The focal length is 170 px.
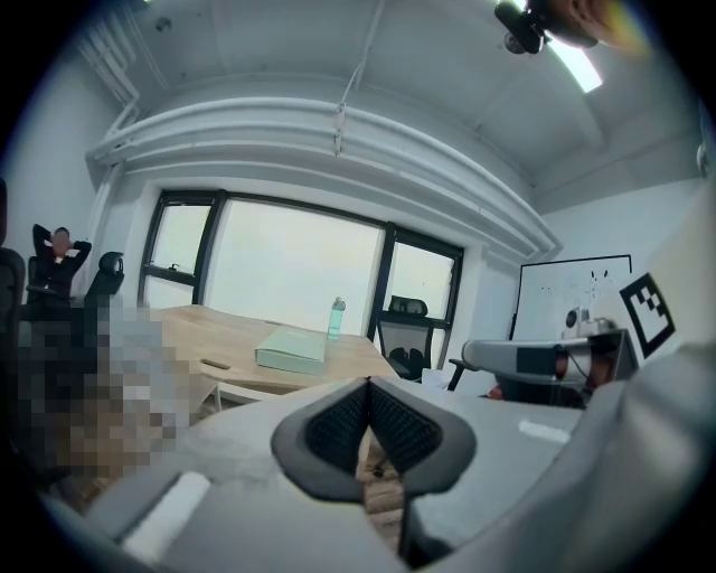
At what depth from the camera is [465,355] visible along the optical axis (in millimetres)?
140

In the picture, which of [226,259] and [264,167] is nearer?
[264,167]

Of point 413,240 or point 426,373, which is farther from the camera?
point 413,240

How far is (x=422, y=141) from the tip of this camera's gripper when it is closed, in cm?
118.0

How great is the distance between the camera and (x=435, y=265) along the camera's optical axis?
168.4cm

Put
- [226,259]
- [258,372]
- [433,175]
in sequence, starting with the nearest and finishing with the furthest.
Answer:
[258,372]
[433,175]
[226,259]

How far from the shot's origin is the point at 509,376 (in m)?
0.100

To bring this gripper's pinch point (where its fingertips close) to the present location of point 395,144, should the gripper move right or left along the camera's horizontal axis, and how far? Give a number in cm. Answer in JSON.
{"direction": "right", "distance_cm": 20.2}

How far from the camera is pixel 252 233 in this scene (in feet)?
4.454

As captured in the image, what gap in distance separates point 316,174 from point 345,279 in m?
0.923

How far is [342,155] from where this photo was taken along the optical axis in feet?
3.285

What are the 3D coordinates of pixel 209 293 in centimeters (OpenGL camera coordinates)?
(-143.9, -4.1, -128.0)

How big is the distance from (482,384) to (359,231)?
220.2 centimetres

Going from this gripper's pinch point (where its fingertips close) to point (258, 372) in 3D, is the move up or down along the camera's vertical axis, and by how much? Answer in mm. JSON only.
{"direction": "down", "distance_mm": 222}

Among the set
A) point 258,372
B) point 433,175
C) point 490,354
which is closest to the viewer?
point 490,354

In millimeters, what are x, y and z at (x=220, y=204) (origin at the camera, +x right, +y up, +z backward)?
(-1317, 802, -1207)

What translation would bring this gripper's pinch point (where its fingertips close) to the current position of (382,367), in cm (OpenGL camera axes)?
(8.7, -30.8, -62.2)

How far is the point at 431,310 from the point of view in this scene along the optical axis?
168.8 centimetres

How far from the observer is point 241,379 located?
404 millimetres

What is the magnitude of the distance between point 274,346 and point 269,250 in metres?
1.127

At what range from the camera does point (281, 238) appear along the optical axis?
1412mm

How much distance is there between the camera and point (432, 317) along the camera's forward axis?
66.68 inches

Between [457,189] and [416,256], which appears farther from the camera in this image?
[416,256]

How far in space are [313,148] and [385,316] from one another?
1344mm

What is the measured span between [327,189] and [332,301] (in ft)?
3.089

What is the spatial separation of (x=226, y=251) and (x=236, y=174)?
696mm

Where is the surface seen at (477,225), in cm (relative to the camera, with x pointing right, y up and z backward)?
(116.0, 64.3, -143.4)
